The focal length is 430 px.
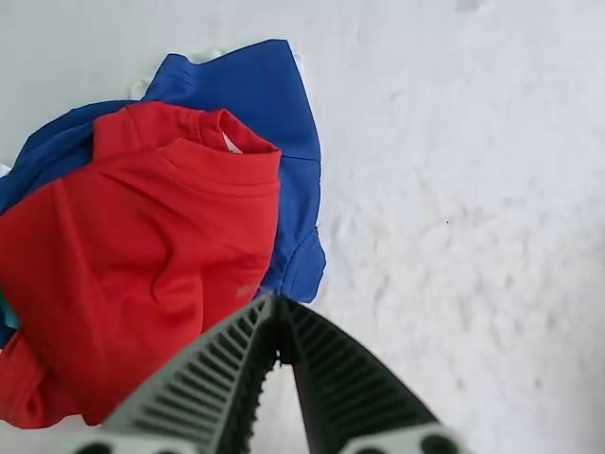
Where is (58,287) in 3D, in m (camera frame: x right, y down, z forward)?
(-0.136, 0.033, 0.237)

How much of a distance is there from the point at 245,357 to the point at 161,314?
176mm

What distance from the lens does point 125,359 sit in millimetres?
243

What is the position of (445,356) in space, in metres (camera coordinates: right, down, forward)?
(0.097, 0.088, 0.294)

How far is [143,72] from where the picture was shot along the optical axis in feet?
1.143

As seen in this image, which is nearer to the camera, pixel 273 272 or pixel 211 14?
pixel 273 272

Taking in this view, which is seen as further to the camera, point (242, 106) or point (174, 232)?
point (242, 106)

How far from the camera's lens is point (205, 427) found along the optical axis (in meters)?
0.080

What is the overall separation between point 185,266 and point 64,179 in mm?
83

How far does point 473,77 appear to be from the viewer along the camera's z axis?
12.57 inches

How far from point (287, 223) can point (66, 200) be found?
13.1cm

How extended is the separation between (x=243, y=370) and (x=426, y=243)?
0.235 meters

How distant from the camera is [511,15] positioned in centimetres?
32.3

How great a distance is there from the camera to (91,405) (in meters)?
0.241

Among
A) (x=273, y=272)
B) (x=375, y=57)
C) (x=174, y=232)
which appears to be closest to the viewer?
(x=174, y=232)

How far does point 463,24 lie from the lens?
325mm

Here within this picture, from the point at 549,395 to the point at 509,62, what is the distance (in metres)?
0.236

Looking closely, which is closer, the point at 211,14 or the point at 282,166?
the point at 282,166

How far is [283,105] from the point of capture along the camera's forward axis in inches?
11.94

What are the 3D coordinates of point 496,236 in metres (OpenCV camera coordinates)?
(0.136, 0.007, 0.301)

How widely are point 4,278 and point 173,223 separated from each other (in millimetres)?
97

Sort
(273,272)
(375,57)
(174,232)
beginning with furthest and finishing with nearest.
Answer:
(375,57) > (273,272) > (174,232)

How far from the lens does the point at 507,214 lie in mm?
303
